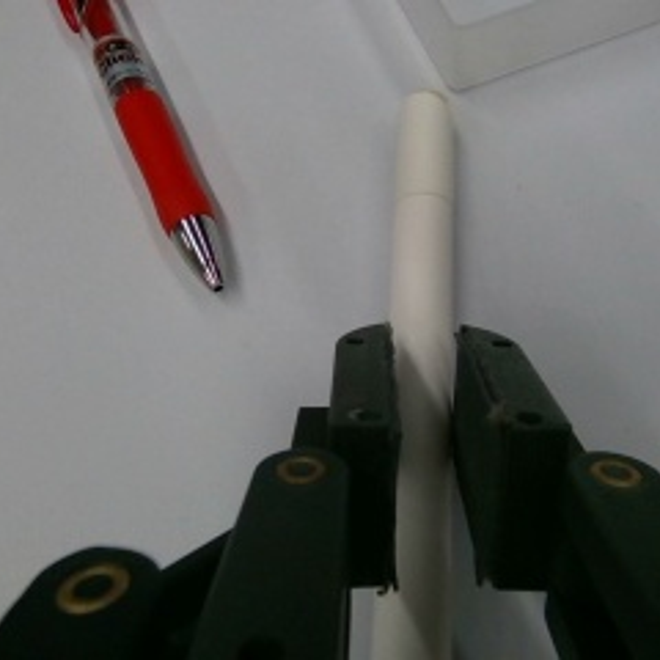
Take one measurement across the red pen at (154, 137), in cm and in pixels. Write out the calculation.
Physical size ~ 1.2 cm
Endpoints: (129, 150), (176, 128)
Size in pixels = sqrt((176 - 129)**2 + (150 - 128)**2) = 52 px
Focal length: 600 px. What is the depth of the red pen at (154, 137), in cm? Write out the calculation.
Distance = focal length * physical size / size in pixels = 600 * 1.2 / 52 = 13.8 cm
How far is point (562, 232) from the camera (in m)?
0.129
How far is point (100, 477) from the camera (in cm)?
11.8
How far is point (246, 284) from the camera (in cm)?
13.1
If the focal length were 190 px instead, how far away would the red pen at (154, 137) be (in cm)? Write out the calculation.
Distance = focal length * physical size / size in pixels = 190 * 1.2 / 52 = 4.4 cm
